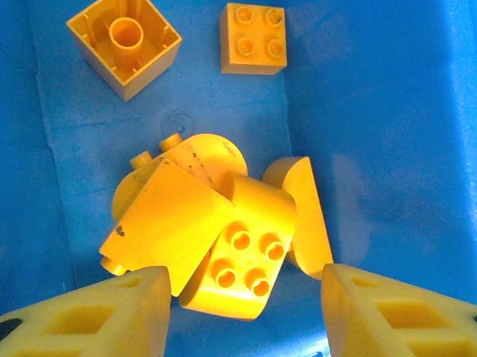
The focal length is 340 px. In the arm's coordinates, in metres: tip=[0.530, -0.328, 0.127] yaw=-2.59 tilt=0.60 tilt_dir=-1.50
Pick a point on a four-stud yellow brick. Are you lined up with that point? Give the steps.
Four-stud yellow brick: at (244, 260)
Going straight down, the gripper lands at: (210, 252)
Offset right in the image ≈ 0.014 m
Offset up in the image ≈ -0.004 m
Image right, in the arm's axes = (cos(yaw), sin(yaw)) = (cos(-2.59), sin(-2.59)) = (-0.852, -0.524)
Image up, in the arm's axes = (-sin(yaw), cos(yaw)) = (0.524, -0.852)
Move = offset right * image right + offset up * image up = 0.014 * (-0.852, -0.524) + (-0.004) * (0.524, -0.852) = (-0.014, -0.004) m
Goal = tip + move = (0.530, -0.328) + (-0.014, -0.004) = (0.516, -0.332) m
Distance to move = sqrt((-0.014)^2 + (-0.004)^2) = 0.015 m
Lined up (within 0.02 m)? 0.015 < 0.02, so yes
